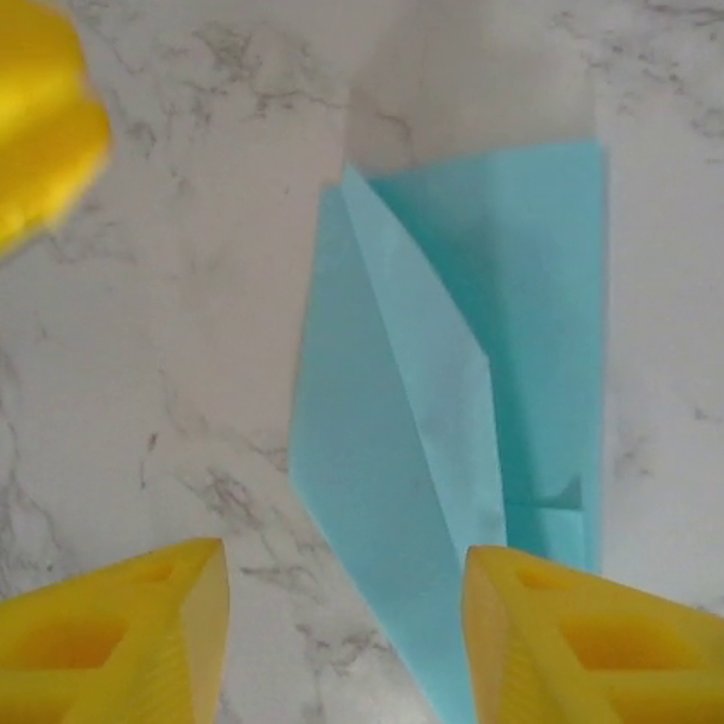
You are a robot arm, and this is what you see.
Query: Would the gripper have to move left or right to meet the plane seen at (x=482, y=344)? Answer in a sentence.
Result: For alignment with the plane seen at (x=482, y=344), the direction of travel is right.
Query: how far do the fingers have to go forward to get to the plane seen at (x=482, y=344)
Use meters. Answer in a sentence.
Result: In the pointing direction, the distance still to close between the jaws and the plane seen at (x=482, y=344) is 0.106 metres.
